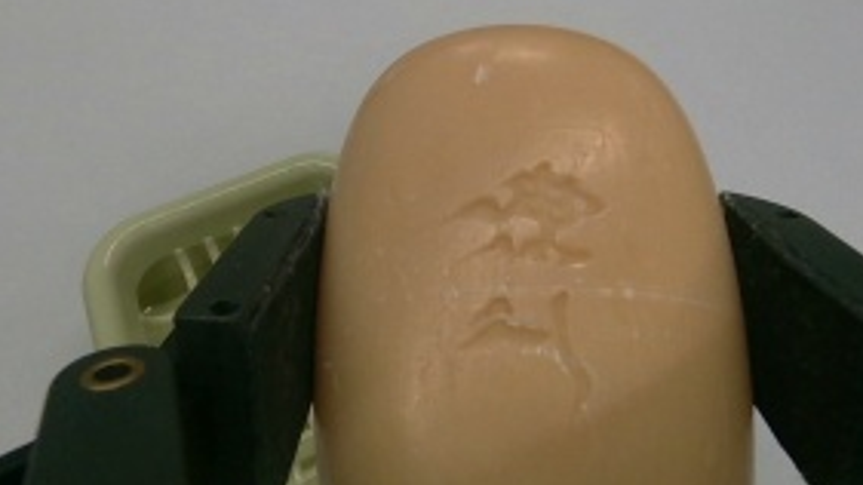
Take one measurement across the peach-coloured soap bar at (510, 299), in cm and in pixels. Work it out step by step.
Actual size ≈ 5.1 cm
Opposite edges: (324, 299), (738, 299)
Size in the image = 738 − 324 = 414 px
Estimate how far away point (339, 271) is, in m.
0.083
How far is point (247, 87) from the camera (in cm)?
25.8
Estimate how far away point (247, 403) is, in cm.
6.7
